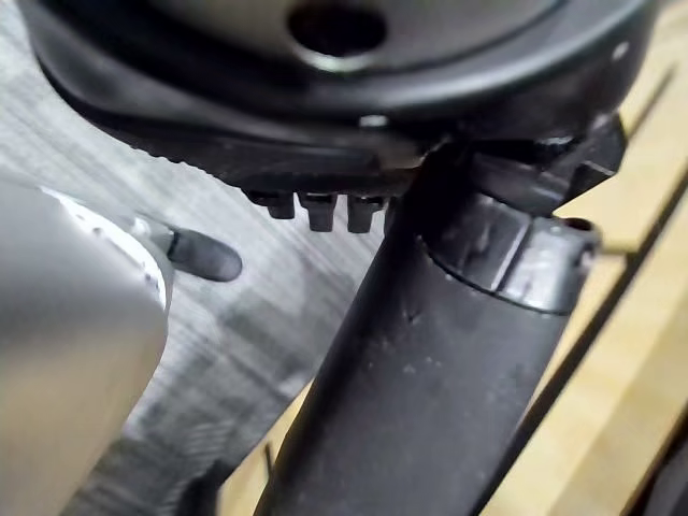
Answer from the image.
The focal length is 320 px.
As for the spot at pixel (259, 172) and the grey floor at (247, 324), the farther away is the grey floor at (247, 324).
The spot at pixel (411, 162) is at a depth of 57 millimetres.
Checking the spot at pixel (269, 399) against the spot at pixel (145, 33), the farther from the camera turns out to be the spot at pixel (269, 399).
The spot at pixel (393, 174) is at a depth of 63 millimetres.
